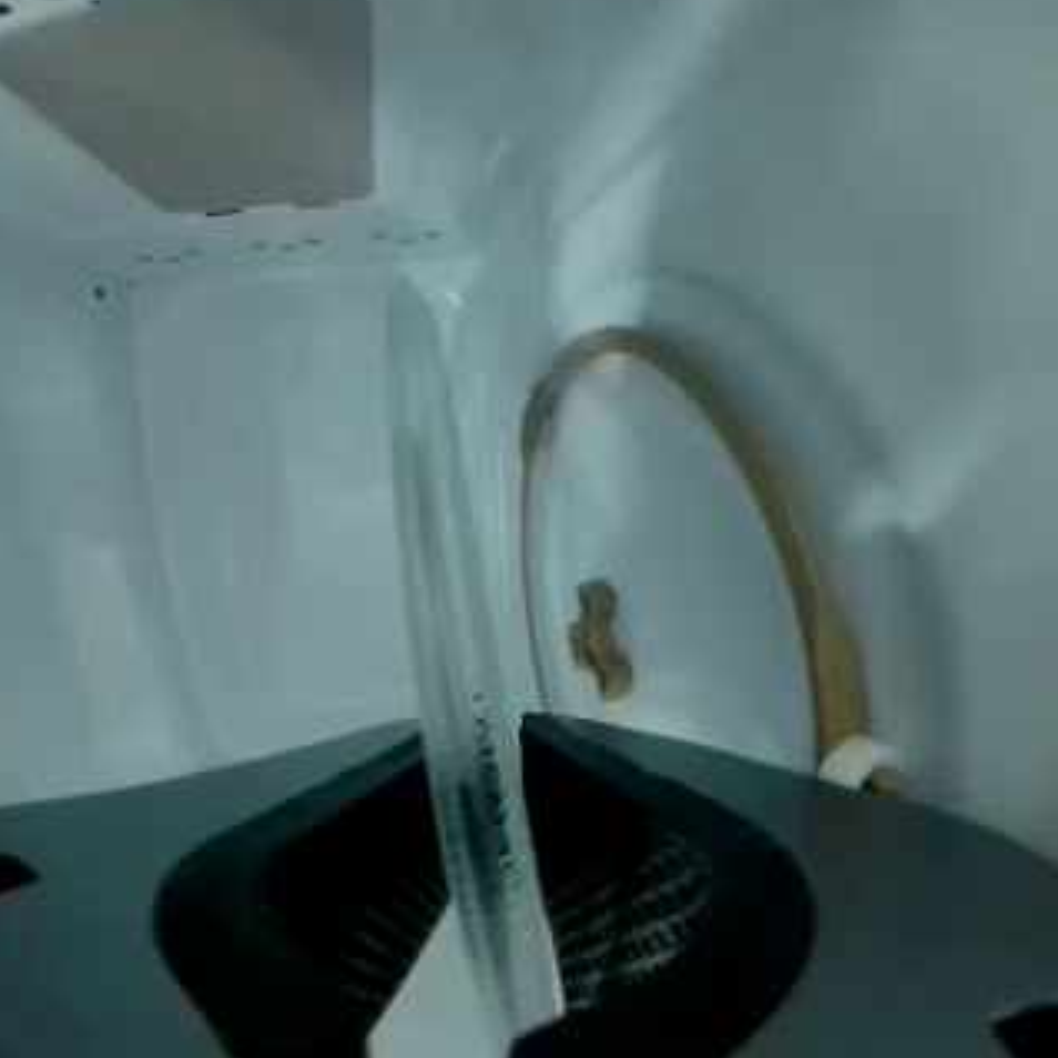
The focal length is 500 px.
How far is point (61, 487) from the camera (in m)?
0.19
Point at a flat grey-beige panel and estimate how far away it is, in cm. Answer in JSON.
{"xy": [197, 84], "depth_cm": 8.0}
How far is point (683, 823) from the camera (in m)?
0.06
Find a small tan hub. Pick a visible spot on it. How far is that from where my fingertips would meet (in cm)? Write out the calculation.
Where the fingertips would meet: at (467, 712), depth ≈ 10.7 cm
Small tan hub: at (593, 623), depth ≈ 13.7 cm
Ahead = object depth − fingertip depth = 13.7 − 10.7 = 3.0 cm
Right of the fingertips ≈ 3.4 cm
Down from the fingertips ≈ -1.1 cm
Distance = √(ahead² + right² + down²) = √(3.0² + 3.4² + (-1.1)²) = 4.7 cm
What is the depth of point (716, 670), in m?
0.09
